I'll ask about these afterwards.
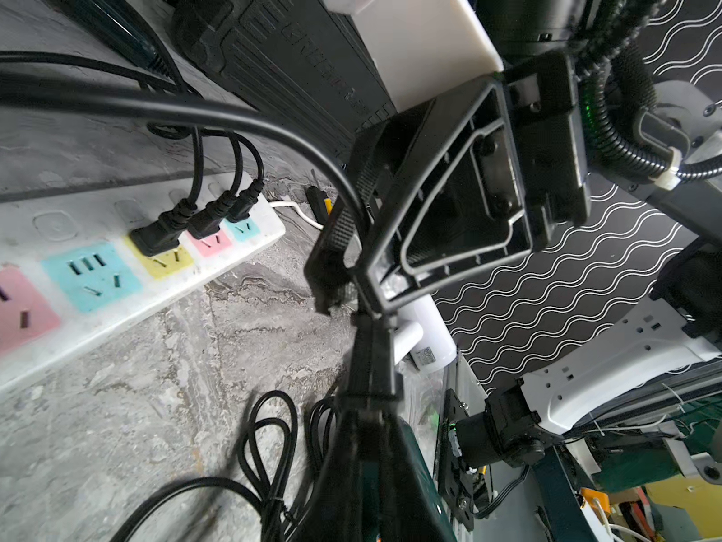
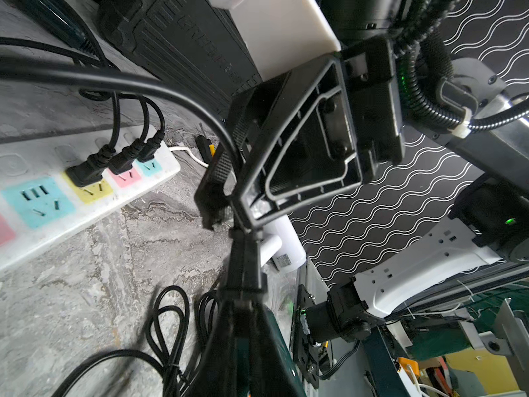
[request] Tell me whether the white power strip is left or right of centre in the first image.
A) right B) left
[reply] B)
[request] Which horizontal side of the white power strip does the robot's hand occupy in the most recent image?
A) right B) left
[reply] A)
